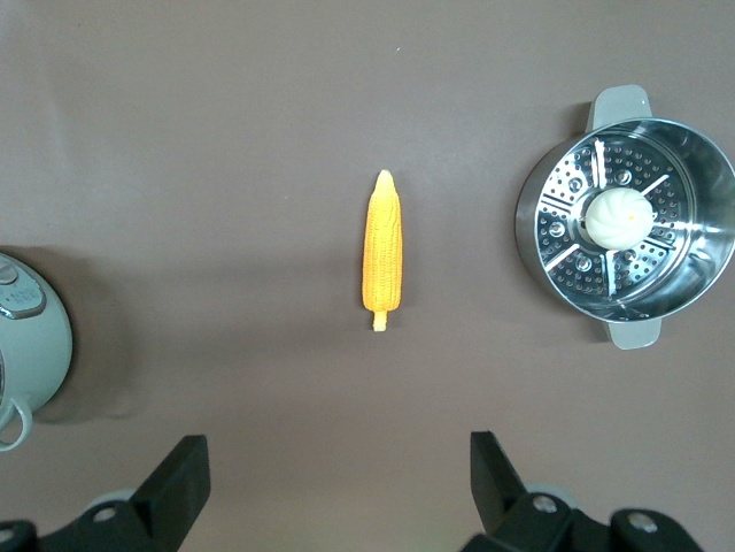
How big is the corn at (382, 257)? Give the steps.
True span ≈ 20.8 cm
Edges: (380, 330), (385, 171)
Span in the image = √((385 - 380)² + (330 - 171)²) = 159 px
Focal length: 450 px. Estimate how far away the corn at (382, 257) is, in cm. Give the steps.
Distance from the camera = focal length × true span / span in the image = 450 × 20.8 / 159 = 58.9 cm
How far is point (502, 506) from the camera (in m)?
0.114
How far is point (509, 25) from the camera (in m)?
0.545
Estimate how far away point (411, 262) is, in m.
0.600
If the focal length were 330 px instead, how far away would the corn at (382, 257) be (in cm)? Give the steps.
Distance from the camera = focal length × true span / span in the image = 330 × 20.8 / 159 = 43.2 cm
